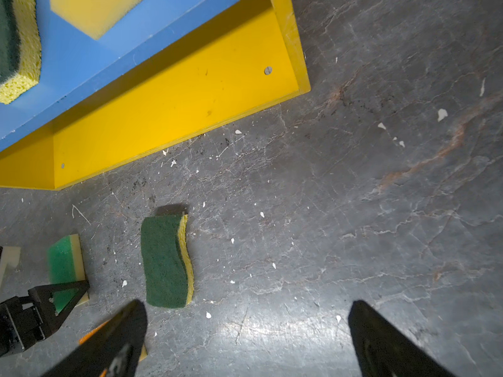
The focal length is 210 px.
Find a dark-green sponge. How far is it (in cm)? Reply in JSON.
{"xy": [166, 261], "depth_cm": 27.6}
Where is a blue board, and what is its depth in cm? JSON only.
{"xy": [82, 63], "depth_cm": 17.7}
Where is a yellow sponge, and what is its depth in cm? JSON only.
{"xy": [92, 16], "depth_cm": 15.4}
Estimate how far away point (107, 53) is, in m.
0.165
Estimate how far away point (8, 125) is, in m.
0.224
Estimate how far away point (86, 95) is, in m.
0.188
